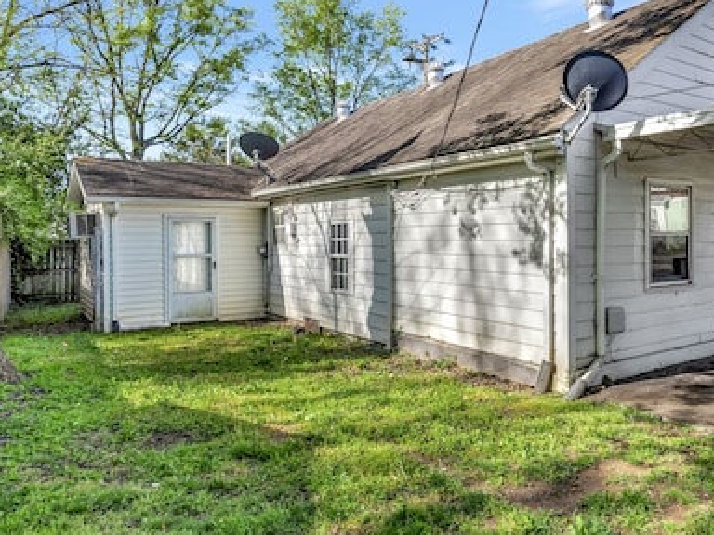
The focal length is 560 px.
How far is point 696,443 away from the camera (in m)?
4.26

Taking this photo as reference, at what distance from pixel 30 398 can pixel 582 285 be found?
5.64m

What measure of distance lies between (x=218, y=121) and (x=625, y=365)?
23967 millimetres

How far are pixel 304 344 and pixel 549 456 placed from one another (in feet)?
17.2

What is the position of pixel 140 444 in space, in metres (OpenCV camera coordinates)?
(-1.68, 1.38, 4.64)

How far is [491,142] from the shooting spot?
20.3ft

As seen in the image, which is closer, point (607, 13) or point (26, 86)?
point (607, 13)

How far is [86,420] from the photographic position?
522 cm

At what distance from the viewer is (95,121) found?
914 inches

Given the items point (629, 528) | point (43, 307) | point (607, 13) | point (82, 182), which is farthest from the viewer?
point (43, 307)

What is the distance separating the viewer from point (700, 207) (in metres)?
6.85

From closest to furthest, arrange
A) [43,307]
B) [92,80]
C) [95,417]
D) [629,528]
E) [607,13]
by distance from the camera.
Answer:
[629,528]
[95,417]
[607,13]
[43,307]
[92,80]

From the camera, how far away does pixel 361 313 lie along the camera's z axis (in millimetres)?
8942

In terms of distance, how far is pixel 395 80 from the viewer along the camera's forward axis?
91.7 feet

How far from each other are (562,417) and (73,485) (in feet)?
12.5

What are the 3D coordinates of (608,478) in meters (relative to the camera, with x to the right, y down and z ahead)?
(1.67, 1.39, 3.71)

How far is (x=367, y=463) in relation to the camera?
4065mm

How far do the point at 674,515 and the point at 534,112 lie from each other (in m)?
4.46

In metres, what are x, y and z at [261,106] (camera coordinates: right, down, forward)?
(-4.60, -7.91, 27.61)

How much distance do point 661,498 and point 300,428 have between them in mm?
2783

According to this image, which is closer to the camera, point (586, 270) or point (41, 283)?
point (586, 270)

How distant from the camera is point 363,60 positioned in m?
27.4

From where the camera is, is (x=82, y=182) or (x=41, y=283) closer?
(x=82, y=182)
